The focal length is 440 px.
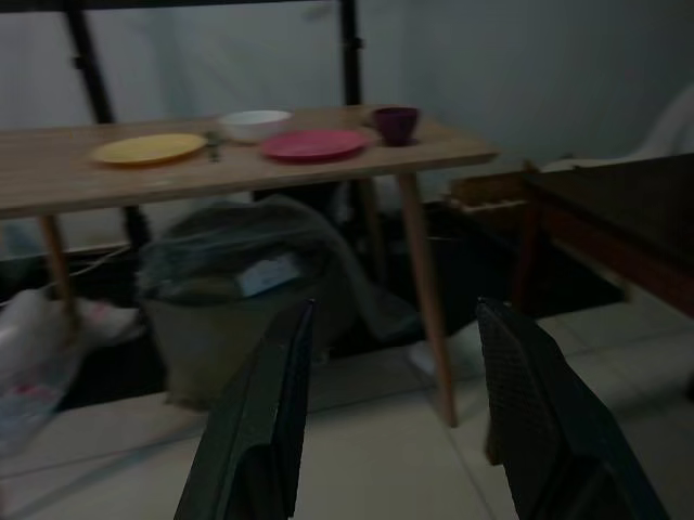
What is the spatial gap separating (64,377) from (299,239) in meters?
0.695

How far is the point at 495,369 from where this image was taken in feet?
0.311

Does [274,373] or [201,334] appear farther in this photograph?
[201,334]

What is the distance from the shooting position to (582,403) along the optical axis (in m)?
0.071

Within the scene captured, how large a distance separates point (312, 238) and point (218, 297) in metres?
0.251

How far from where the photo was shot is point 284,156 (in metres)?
0.734

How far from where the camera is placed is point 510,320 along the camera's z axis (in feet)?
0.304

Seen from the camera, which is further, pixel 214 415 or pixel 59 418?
pixel 59 418

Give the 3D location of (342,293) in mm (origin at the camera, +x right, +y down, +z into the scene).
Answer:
(-17, 101, 1090)

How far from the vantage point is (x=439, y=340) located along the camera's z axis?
0.932 m

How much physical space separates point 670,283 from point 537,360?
1.651ft

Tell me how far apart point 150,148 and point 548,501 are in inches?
35.80

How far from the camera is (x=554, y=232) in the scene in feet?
2.127

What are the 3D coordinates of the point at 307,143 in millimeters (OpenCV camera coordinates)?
(-76, -197, 797)

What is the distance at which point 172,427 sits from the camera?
1008 millimetres

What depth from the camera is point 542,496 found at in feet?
0.235

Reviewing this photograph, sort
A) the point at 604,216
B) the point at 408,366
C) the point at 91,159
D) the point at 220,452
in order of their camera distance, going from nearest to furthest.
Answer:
the point at 220,452
the point at 604,216
the point at 91,159
the point at 408,366

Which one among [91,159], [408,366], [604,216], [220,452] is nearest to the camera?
[220,452]

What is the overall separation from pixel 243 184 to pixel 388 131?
28.5cm

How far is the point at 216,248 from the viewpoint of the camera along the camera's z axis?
980 mm

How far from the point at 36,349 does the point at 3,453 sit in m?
0.225

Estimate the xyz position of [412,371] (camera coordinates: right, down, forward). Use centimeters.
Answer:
(16.6, 31.1, 115.0)

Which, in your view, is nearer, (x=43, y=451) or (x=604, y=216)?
(x=604, y=216)
